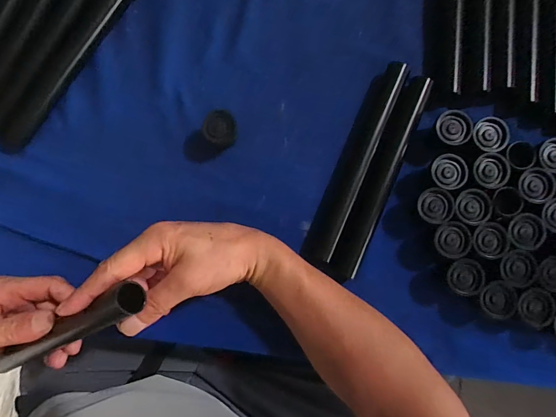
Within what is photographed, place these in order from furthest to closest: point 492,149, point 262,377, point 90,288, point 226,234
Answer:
1. point 262,377
2. point 492,149
3. point 226,234
4. point 90,288

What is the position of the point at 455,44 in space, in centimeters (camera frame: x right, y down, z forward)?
(18.7, -17.3, 35.5)

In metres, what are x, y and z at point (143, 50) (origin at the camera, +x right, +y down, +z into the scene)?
(-0.150, -0.176, 0.376)

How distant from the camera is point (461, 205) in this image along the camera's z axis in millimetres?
325

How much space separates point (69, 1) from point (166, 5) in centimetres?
10.1

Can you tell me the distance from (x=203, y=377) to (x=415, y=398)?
27.7 cm

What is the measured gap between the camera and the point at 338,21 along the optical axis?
383mm

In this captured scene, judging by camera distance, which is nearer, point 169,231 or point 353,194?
point 169,231

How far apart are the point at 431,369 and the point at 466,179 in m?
0.177

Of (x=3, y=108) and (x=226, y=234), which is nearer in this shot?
(x=226, y=234)

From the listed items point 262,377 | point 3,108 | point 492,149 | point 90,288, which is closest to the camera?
point 90,288

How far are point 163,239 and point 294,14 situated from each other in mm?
297

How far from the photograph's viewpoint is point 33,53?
0.361 m

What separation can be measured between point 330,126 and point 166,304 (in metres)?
0.244

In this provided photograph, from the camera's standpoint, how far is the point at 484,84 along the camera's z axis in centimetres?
33.8

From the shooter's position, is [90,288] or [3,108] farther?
[3,108]

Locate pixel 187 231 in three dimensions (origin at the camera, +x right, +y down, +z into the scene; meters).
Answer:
(-0.074, 0.019, 0.275)

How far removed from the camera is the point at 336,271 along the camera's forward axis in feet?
1.122

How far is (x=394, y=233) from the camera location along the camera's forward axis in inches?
14.19

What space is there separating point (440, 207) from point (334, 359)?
176 mm

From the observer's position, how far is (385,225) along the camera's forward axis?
1.187 feet

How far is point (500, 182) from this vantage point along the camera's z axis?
32.0 centimetres

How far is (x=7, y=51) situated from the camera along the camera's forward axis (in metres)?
0.362
